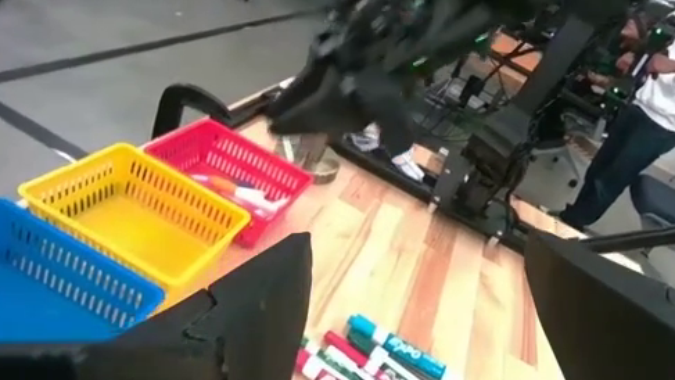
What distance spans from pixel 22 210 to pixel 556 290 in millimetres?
392

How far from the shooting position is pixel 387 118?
31.5cm

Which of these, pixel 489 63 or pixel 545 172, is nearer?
pixel 489 63

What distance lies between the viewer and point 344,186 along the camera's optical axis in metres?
0.654

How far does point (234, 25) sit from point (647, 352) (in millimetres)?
3654

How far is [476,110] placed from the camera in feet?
10.164

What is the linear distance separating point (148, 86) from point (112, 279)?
85.41 inches

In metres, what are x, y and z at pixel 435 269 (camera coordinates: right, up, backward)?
(0.129, -0.103, -0.577)

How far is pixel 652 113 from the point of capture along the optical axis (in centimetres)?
180.2

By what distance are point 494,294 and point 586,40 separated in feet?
1.137

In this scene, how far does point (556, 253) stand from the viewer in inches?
3.48

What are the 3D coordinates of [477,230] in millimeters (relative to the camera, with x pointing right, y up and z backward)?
(216, -63, -675)

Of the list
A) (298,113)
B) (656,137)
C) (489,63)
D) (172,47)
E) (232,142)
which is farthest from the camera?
(172,47)

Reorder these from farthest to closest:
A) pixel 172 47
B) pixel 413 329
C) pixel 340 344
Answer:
1. pixel 172 47
2. pixel 413 329
3. pixel 340 344

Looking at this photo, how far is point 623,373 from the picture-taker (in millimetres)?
68

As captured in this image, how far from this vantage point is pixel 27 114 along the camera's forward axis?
1.832 meters

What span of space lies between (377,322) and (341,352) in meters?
0.067

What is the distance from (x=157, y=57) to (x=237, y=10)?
129.0cm

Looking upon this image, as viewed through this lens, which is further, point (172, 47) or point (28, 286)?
point (172, 47)

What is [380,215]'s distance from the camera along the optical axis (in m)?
0.627

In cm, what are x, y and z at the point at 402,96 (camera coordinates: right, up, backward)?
(4.6, 6.6, -31.2)

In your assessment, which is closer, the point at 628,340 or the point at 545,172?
the point at 628,340

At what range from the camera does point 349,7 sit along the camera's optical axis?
33.2cm
